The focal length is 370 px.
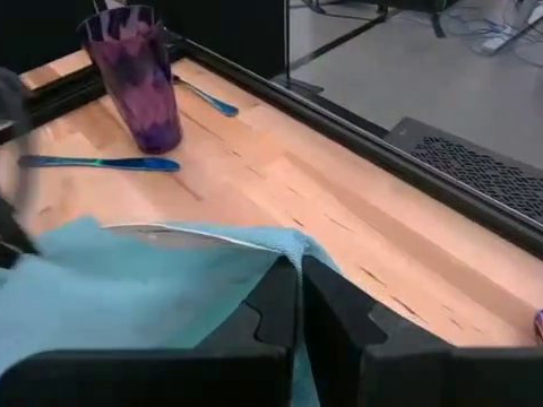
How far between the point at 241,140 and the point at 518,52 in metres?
2.370

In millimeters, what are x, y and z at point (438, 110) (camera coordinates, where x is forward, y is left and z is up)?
(1856, -831, 466)

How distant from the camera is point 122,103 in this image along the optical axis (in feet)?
1.381

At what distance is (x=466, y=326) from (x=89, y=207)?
40.5 centimetres

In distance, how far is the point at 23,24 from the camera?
40.68 inches

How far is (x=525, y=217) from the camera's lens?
0.363 metres

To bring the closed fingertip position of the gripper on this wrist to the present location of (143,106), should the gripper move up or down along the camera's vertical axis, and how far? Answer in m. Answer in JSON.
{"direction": "up", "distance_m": 0.132}

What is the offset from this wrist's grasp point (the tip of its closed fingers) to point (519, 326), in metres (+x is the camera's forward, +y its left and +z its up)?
(0.199, -0.199, -0.083)

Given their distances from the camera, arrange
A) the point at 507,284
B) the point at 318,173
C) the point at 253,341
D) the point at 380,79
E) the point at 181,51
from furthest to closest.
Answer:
the point at 380,79, the point at 181,51, the point at 318,173, the point at 507,284, the point at 253,341

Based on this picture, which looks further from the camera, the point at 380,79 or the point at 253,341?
the point at 380,79

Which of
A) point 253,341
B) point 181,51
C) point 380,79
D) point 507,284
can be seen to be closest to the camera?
point 253,341

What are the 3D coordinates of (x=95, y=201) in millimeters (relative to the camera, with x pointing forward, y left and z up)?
(426, 209, 2)

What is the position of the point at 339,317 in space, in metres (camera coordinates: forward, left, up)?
(0.068, -0.013, -0.021)

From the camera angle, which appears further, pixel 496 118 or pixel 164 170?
pixel 496 118

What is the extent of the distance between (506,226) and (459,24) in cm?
261.4

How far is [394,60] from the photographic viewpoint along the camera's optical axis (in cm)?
218.9

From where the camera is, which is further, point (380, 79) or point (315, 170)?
point (380, 79)

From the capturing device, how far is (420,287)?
33.6 centimetres

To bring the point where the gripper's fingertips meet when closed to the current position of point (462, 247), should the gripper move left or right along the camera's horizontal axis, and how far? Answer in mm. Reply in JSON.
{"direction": "right", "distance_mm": 179}

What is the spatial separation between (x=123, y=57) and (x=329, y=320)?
0.384 metres

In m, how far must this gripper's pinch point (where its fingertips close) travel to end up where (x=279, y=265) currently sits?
0.014

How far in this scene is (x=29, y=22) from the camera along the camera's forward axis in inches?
41.12

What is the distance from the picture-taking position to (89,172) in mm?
461

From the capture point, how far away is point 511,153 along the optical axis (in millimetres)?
1618

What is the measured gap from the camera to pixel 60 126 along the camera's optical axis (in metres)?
0.530

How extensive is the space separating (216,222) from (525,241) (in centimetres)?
30.5

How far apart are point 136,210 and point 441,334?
0.330 meters
